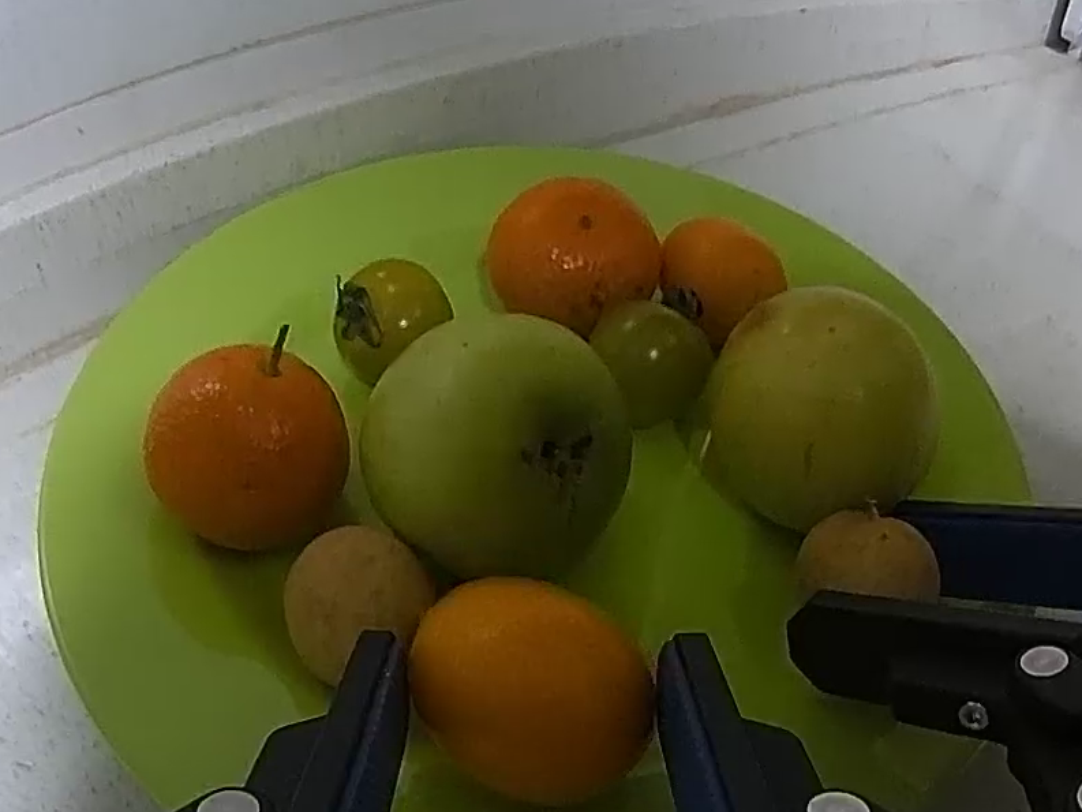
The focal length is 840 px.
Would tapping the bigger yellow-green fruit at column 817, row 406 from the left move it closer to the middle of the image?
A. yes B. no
B.
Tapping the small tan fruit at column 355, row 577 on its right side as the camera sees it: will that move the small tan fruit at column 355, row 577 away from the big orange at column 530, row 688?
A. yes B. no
A.
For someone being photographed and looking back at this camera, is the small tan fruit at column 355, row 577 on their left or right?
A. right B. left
A.
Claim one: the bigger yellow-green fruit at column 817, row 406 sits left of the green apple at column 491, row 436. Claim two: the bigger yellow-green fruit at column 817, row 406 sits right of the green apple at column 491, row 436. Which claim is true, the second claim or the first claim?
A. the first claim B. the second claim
B.
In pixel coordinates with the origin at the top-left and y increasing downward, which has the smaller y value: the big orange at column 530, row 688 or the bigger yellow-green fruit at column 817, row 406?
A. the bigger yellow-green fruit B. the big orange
A.
